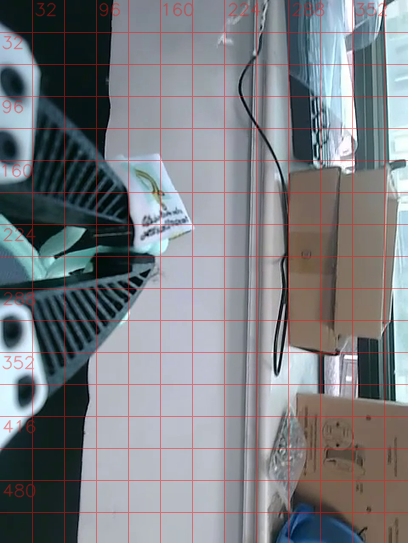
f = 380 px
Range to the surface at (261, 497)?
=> around 31.6 centimetres
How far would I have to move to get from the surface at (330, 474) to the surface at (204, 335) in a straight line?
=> around 16.8 centimetres
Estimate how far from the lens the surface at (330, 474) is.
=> around 34.8 centimetres
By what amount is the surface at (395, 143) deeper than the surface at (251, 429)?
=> around 29.7 centimetres
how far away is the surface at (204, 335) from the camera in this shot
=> around 38.3 centimetres
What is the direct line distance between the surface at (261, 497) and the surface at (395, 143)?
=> around 56.0 centimetres
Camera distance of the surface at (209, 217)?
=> around 39.4 centimetres
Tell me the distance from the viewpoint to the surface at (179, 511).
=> around 38.7 centimetres
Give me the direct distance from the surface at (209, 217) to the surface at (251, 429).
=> around 20.4 centimetres
